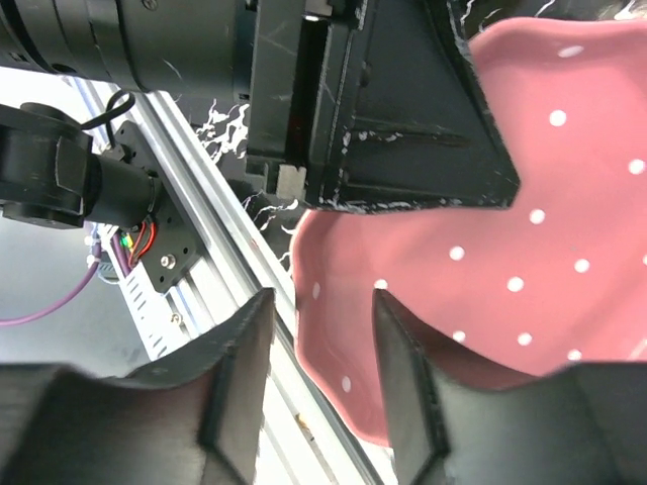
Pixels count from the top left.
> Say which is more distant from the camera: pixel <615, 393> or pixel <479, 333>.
pixel <479, 333>
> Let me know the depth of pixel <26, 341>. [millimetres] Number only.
491
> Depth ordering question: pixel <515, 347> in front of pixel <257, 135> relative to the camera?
no
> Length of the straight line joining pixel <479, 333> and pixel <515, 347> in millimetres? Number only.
20
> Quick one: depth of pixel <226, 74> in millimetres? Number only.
106
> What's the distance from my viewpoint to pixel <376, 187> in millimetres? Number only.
126
